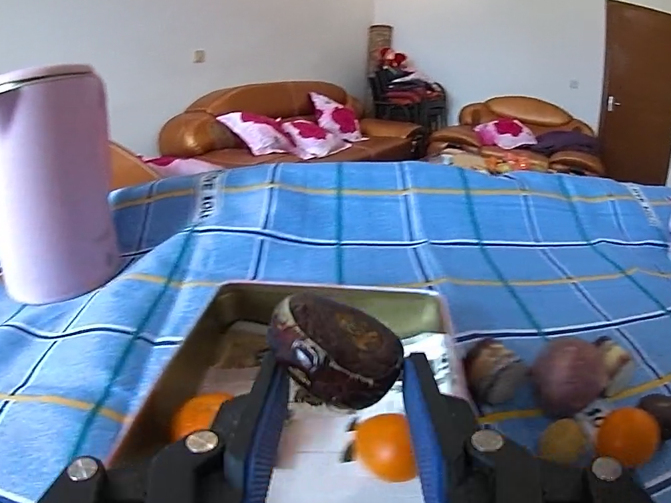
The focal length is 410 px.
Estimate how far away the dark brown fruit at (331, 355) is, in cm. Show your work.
Actual size ≈ 3.7 cm
Edges: (268, 330), (395, 381)
Size in pixels = √((395 - 268)² + (381 - 330)²) = 137 px
Distance = focal length × actual size / size in pixels = 410 × 3.7 / 137 = 11.1 cm
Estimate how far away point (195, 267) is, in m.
0.36
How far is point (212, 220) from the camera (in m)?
0.42
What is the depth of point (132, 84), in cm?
205.9
